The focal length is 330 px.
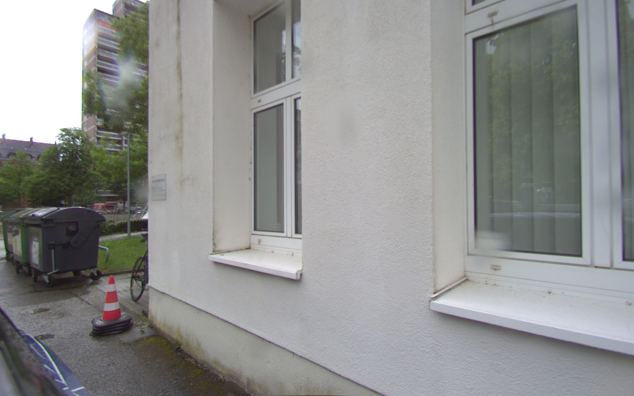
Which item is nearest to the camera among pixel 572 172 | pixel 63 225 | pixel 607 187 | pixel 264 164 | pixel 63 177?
pixel 607 187

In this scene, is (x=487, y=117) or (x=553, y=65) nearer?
(x=487, y=117)

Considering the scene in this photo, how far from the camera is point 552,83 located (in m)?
1.88

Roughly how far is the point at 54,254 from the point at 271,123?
17.2 ft

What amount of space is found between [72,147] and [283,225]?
53.3 m

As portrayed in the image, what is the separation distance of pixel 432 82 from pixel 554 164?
949 millimetres

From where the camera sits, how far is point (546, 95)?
188 centimetres

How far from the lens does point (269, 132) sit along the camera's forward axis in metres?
3.42

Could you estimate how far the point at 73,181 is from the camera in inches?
1776

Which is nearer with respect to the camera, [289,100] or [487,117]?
[487,117]

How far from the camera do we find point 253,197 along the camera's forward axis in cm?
316

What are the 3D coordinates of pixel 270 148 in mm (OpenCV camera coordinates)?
(-413, -478, 3312)

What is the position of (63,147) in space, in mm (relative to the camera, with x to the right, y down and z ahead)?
(-33594, -6450, 44493)

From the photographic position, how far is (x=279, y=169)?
3517 millimetres

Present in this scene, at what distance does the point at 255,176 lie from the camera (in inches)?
123

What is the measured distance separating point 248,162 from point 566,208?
2.44 metres

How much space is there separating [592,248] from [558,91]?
0.87 m

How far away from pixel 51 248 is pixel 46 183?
162ft

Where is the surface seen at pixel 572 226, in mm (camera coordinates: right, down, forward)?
(1474, 162, 1867)

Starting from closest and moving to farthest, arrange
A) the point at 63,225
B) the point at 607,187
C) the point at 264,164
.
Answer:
the point at 607,187
the point at 264,164
the point at 63,225

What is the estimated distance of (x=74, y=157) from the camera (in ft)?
154

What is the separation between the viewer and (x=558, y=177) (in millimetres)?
1782
